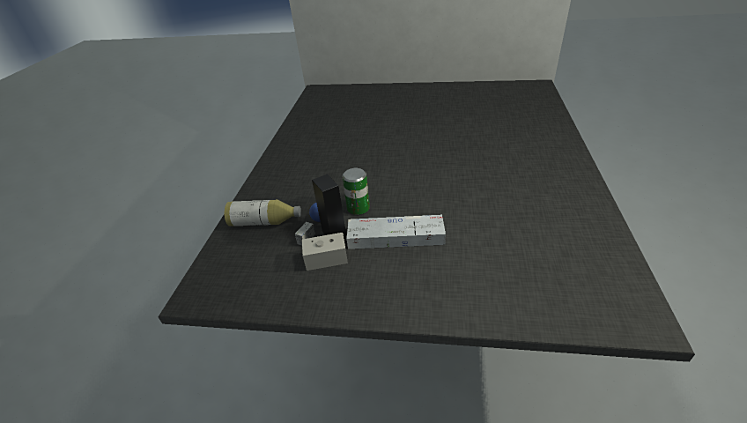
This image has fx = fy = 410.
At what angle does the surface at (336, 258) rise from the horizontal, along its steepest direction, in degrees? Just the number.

90

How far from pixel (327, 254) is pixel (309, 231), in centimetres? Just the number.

12.2

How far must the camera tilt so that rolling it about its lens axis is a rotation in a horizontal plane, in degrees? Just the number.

51

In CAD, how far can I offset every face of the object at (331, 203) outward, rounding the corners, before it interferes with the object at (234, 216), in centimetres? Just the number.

7.4

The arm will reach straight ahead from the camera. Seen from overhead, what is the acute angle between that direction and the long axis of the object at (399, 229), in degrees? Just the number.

86

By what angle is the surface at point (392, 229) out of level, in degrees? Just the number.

0

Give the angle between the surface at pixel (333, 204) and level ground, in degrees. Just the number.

90

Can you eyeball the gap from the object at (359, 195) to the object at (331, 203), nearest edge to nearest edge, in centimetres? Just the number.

5.9

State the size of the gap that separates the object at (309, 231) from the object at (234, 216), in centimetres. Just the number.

4.3

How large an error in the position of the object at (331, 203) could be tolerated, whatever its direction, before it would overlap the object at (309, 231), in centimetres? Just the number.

2.0

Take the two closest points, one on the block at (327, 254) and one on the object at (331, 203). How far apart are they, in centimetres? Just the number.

1.9

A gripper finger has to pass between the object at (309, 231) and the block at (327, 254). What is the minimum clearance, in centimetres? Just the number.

3.0

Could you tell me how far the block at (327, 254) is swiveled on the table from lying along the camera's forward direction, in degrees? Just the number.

83

